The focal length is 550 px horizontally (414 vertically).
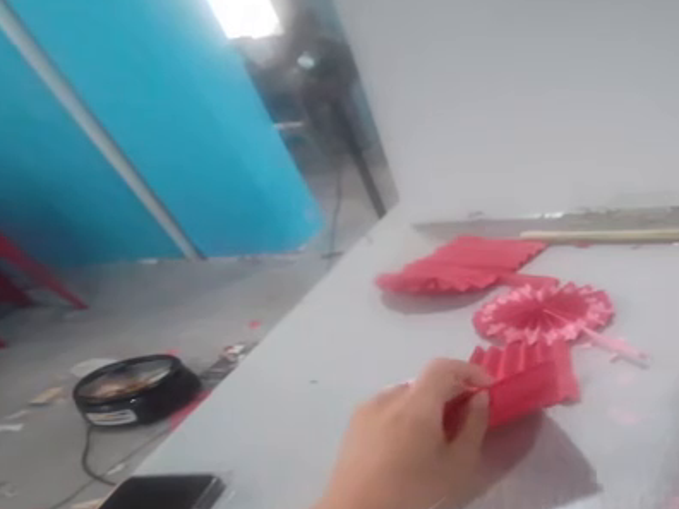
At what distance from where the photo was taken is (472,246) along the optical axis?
2.734ft

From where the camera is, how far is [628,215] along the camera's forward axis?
842 millimetres

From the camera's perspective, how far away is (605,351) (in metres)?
0.469

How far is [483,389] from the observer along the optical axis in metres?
0.322

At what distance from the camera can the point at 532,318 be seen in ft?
1.835

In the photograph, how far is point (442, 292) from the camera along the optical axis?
67.9 centimetres

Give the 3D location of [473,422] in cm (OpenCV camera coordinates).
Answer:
(6.9, 12.5, 30.5)

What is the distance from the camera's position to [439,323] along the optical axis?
61.3 centimetres

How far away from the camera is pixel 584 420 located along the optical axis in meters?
0.384

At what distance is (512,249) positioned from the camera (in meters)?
0.785
